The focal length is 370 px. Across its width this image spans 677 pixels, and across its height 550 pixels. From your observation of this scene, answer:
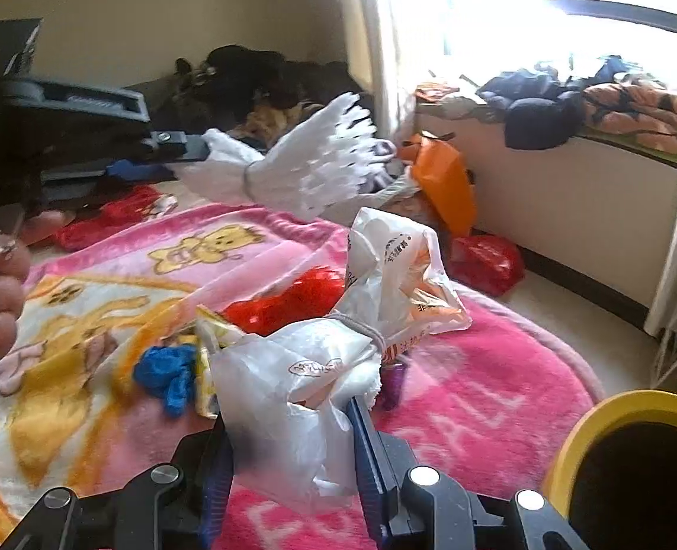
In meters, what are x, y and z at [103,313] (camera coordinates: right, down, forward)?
(-0.332, 0.048, 0.438)

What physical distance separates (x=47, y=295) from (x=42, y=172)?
0.58 meters

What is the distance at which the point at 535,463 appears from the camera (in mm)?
220

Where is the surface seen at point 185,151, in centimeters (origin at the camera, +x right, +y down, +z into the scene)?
(-8.8, -7.5, 19.3)

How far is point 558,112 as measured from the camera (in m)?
1.09

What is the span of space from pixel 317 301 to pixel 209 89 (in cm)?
165.8

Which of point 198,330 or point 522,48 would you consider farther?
point 522,48

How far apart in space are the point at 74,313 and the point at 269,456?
524 millimetres

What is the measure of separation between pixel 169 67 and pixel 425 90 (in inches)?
63.09

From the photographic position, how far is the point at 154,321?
0.36 meters

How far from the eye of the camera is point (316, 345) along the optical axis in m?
0.12

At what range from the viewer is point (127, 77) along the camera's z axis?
1822mm

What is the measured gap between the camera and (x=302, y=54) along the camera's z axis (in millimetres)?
2374

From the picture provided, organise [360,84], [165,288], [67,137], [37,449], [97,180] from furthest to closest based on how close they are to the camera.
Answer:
[360,84] > [165,288] > [37,449] > [97,180] > [67,137]

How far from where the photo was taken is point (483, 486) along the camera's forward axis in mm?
207

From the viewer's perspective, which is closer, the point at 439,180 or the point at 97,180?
the point at 97,180

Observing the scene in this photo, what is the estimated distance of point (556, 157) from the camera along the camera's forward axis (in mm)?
1231

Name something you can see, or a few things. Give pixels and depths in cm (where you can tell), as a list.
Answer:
- knotted white plastic bag [297,390]: 10.1 cm
- yellow-rimmed bin [664,520]
- blue scrap [166,372]: 27.8 cm
- pink blanket [474,402]: 27.7 cm
